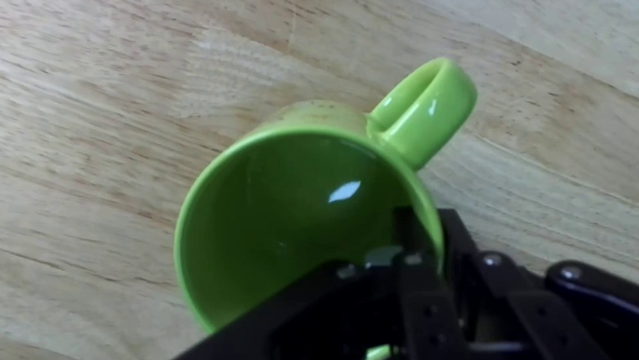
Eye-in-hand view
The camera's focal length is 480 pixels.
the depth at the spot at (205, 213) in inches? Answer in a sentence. I'd estimate 7.0 inches.
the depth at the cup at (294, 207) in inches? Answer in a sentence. I'd estimate 9.5 inches.
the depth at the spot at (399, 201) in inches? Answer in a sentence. I'd estimate 8.9 inches.
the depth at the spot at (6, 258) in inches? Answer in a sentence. I'd estimate 10.5 inches.
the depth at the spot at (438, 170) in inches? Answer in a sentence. I'd estimate 10.2 inches.
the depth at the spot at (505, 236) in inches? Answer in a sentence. I'd estimate 10.6 inches.
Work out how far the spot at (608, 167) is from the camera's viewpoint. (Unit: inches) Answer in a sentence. It's roughly 10.3 inches from the lens.
